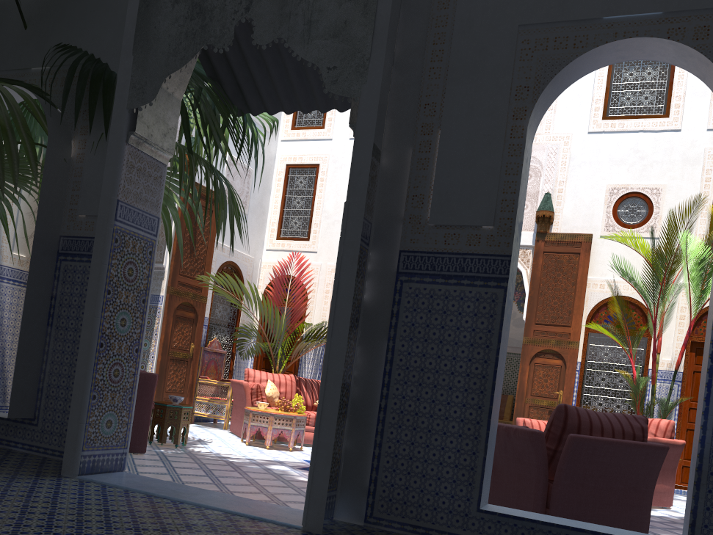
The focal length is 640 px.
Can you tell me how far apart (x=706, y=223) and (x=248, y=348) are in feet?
16.8

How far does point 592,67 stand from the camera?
2461mm

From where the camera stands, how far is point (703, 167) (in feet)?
21.7

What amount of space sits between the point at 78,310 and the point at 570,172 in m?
5.49

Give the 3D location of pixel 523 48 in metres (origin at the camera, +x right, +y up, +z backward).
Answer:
(0.64, 0.82, -2.61)

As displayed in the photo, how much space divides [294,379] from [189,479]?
315 centimetres

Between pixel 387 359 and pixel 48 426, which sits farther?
pixel 48 426

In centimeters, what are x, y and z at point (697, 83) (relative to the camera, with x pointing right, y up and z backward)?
(344, 183, -683)

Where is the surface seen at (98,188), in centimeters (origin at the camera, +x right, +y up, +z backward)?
(-127, 38, -329)

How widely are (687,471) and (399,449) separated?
489cm

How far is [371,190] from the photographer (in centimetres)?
267

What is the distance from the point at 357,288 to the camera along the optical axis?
2583mm

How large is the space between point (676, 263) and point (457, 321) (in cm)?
446

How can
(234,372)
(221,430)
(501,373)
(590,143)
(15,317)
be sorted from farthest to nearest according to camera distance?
(234,372), (590,143), (221,430), (15,317), (501,373)

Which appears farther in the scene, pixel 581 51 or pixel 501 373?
pixel 581 51

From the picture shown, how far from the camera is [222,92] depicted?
392cm

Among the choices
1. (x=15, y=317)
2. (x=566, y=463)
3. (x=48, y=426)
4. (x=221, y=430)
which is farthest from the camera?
(x=221, y=430)

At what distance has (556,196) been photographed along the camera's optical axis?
23.3ft

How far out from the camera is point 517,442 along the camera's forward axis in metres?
2.90

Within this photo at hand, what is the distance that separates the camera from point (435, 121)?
2684 millimetres

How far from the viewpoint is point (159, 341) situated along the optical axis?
6.52 meters

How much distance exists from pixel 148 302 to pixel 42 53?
1.55 meters

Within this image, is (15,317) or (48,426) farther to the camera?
(15,317)
